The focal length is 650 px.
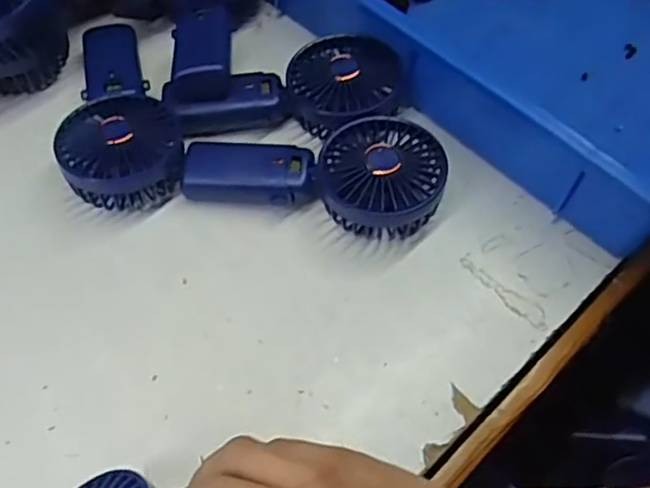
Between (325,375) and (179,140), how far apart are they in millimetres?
197

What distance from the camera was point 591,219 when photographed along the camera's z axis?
45.5 cm

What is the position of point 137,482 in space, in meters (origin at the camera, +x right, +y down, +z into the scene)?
(-0.088, 0.112, 0.304)

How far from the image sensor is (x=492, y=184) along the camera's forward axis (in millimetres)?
502

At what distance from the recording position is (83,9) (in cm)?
55.9

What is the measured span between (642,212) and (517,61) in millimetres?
221

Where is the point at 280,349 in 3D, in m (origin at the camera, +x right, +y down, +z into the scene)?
(-0.029, 0.067, 0.416)

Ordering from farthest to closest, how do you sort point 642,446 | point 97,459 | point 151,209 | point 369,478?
point 642,446 > point 151,209 > point 97,459 > point 369,478

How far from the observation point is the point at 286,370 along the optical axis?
1.342 ft

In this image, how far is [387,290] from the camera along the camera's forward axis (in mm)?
448

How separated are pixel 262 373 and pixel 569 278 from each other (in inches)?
8.66

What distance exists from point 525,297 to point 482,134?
126mm

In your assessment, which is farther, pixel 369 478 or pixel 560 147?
pixel 560 147

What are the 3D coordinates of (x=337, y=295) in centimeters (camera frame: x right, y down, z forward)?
(0.8, 3.5, 44.3)

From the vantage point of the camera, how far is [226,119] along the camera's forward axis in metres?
0.504

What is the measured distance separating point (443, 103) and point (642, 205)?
163 mm

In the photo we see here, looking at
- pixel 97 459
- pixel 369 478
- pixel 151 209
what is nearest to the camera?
pixel 369 478

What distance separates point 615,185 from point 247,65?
0.293m

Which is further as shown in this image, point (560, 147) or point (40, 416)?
point (560, 147)

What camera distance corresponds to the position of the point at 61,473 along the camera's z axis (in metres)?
0.370

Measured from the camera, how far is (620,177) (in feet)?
1.364

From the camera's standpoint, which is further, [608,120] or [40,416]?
[608,120]

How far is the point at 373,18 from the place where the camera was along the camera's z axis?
499 millimetres
